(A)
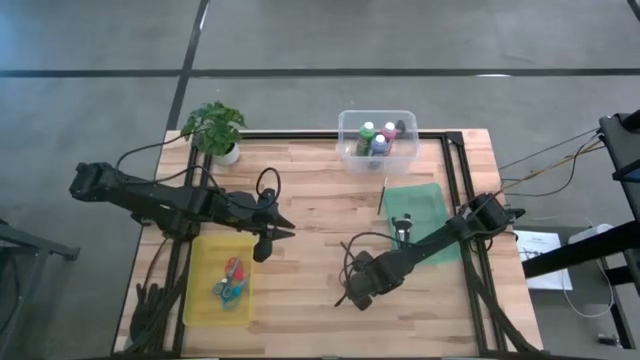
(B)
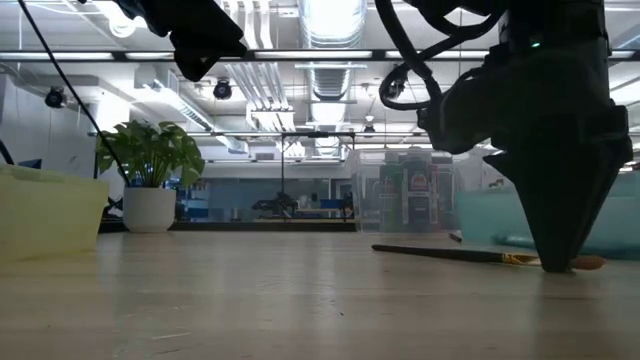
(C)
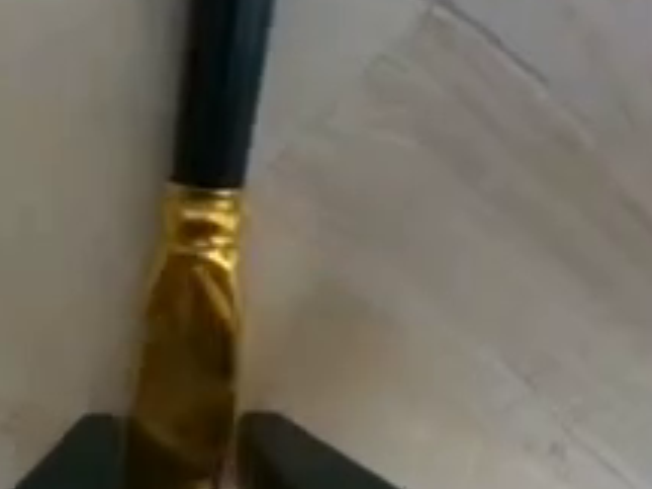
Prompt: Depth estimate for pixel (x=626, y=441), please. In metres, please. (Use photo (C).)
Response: 0.095 m from the camera.

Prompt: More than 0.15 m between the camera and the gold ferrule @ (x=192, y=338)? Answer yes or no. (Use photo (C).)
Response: no

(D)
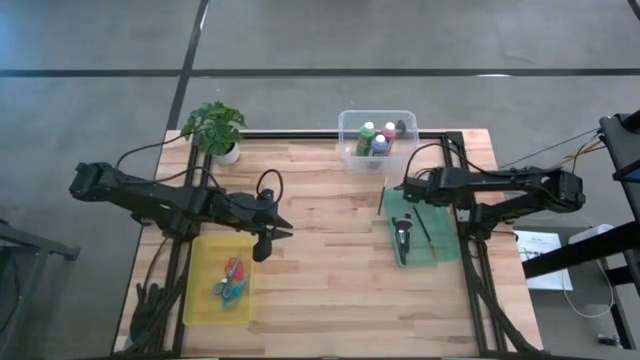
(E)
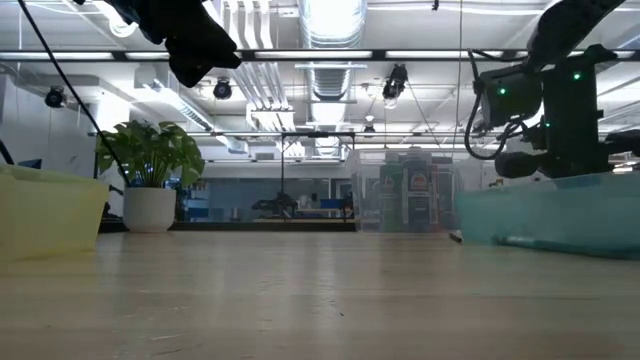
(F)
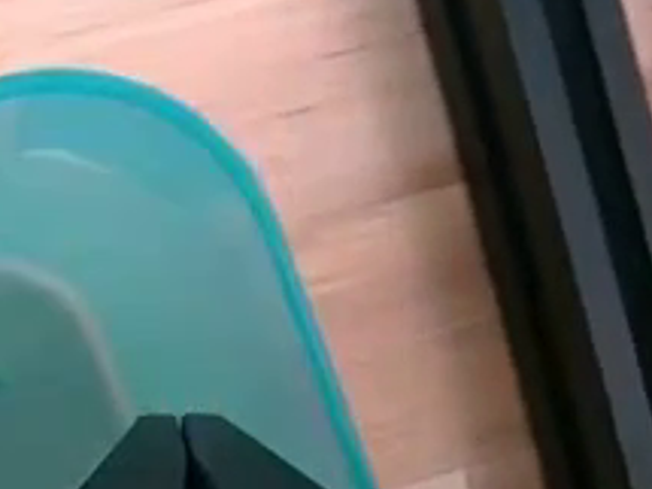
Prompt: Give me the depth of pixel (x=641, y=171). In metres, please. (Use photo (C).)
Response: 0.086 m, roughly.

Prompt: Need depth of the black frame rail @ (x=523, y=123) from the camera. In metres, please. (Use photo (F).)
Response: 0.155 m, roughly.

